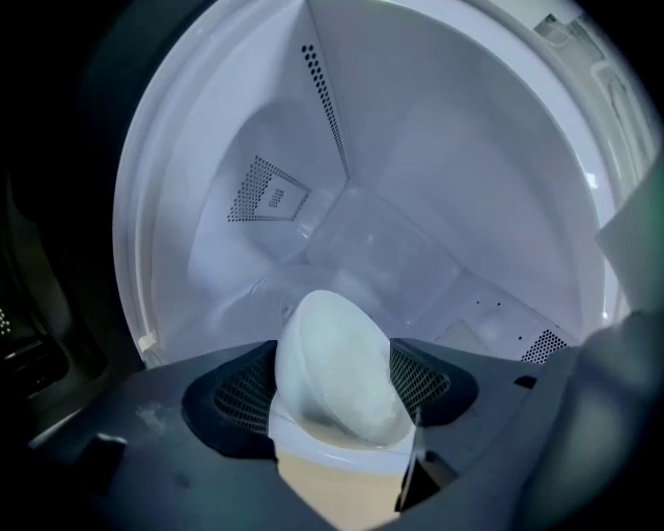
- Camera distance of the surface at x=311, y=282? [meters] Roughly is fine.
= 0.22
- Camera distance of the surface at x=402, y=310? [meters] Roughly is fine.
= 0.29
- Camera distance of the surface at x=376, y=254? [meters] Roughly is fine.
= 0.27
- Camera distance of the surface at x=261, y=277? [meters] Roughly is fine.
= 0.16
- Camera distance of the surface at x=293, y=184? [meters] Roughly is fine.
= 0.15
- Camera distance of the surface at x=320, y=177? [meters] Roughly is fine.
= 0.18
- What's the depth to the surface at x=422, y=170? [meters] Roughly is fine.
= 0.12
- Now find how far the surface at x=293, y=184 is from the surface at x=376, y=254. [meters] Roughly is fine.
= 0.18
